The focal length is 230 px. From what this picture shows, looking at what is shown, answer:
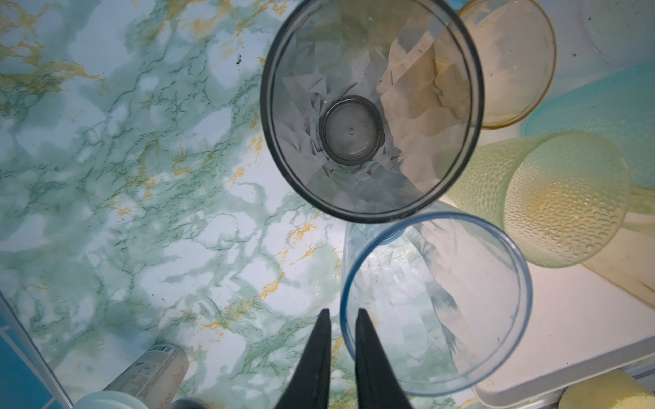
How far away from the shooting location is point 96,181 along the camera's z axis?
8.80 inches

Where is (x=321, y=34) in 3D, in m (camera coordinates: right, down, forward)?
(-0.008, -0.060, 0.094)

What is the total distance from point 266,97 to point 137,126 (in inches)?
8.44

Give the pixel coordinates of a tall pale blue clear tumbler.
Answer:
(436,304)

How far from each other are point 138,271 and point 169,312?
0.172 feet

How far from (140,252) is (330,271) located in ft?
0.647

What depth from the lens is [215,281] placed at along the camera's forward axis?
24.3 cm

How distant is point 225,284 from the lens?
0.801 feet

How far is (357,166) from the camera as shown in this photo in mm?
222

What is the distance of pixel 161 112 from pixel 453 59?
0.817ft

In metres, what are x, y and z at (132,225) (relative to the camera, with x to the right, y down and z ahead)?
(-0.212, 0.034, 0.232)

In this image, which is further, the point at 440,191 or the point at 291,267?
the point at 291,267

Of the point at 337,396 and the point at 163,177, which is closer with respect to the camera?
the point at 163,177

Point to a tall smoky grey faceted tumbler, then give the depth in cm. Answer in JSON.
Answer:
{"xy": [368, 106], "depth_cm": 21.2}

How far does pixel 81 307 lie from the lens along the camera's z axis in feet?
0.799

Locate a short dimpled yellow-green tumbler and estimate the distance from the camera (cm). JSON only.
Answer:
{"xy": [563, 198], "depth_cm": 13.3}

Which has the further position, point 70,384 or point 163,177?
point 70,384

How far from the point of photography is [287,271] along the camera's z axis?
0.244 meters

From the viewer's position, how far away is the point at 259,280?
24.5 cm

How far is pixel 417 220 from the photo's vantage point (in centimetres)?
9.2
